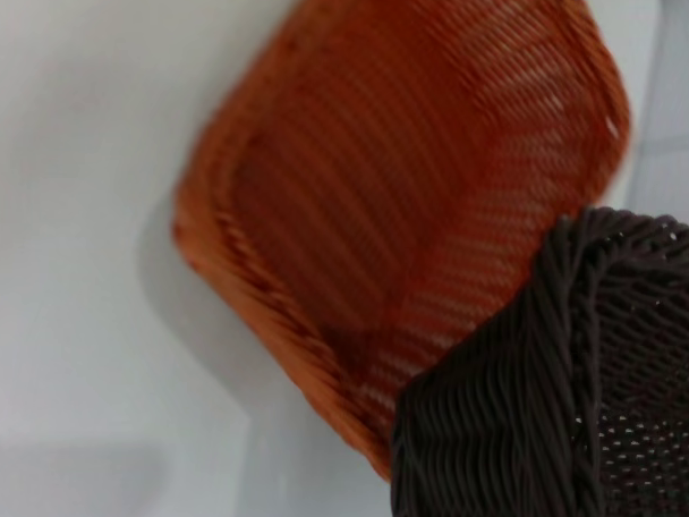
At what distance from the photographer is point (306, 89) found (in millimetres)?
391

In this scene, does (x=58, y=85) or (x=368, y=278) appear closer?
(x=58, y=85)

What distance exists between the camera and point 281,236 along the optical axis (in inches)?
14.93

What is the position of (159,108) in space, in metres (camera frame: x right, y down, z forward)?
(-0.087, -0.071, 0.324)

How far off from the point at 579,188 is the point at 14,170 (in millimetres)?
335

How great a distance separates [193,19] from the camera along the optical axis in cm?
33.5

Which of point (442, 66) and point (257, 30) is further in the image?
point (442, 66)

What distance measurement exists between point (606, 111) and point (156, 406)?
34.7 centimetres

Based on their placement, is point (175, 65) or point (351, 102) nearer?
point (175, 65)

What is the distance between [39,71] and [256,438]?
0.201 metres

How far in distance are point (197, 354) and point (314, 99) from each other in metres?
0.160

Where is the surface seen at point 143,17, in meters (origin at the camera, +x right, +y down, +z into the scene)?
(-0.093, -0.111, 0.319)

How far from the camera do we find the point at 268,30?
361 mm

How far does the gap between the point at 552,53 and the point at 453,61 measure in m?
0.065

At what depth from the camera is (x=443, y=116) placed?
47.3cm

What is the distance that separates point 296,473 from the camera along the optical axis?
1.230 ft

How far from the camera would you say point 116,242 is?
12.21 inches

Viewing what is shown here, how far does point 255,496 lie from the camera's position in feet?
1.168

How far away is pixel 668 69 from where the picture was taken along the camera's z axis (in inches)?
29.50

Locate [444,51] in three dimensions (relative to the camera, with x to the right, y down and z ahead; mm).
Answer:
(68, -140, 465)
